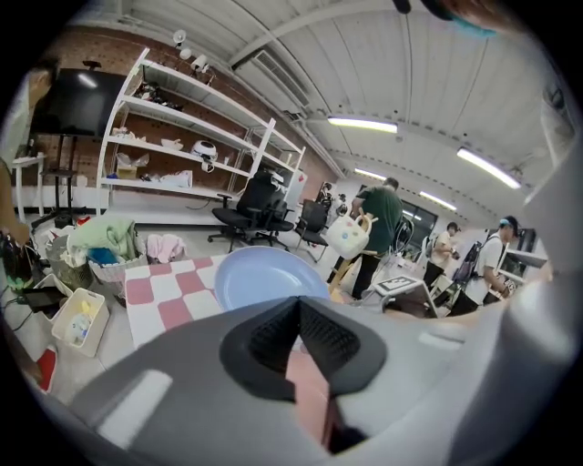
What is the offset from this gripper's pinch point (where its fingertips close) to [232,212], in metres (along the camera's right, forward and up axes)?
(-0.855, 1.670, 0.324)

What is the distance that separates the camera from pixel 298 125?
265.9 cm

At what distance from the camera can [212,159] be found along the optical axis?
1.536m

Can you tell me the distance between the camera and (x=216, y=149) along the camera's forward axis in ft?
6.330

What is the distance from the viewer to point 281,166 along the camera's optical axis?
101.10 inches

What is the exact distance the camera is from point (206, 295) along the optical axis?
30.0 cm

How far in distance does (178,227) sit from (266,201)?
1.381 meters

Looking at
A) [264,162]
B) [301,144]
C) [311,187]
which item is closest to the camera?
[264,162]

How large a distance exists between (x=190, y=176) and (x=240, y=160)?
1087mm

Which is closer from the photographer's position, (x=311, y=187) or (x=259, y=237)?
(x=259, y=237)

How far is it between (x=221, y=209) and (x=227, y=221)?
1.040ft

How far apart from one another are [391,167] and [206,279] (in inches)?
187.41

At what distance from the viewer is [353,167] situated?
4.683 metres

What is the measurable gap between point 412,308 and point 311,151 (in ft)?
14.739

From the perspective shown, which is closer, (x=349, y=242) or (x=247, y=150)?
(x=349, y=242)

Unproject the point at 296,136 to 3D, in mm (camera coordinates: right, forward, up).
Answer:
(52, 3113, 2485)

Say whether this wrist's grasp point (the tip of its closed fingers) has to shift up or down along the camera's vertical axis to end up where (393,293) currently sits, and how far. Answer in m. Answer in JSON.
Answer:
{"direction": "down", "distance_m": 0.032}

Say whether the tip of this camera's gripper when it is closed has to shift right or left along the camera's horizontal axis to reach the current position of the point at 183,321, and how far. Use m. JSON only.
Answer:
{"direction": "left", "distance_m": 0.240}

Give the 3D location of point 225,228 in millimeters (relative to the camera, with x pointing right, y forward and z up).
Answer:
(-1075, 2004, 51)

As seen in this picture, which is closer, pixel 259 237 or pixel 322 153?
pixel 259 237

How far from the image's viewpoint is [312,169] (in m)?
4.271

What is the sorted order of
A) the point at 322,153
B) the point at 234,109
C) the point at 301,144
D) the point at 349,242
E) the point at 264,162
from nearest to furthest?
the point at 349,242 < the point at 234,109 < the point at 264,162 < the point at 301,144 < the point at 322,153

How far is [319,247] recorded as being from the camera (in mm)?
3203

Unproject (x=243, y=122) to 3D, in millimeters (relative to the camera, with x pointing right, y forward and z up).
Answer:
(-863, 1886, 1872)

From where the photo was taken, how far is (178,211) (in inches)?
67.34

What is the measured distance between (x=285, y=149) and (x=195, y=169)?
6.466 feet

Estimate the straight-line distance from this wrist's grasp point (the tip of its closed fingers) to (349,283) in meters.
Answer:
2.268
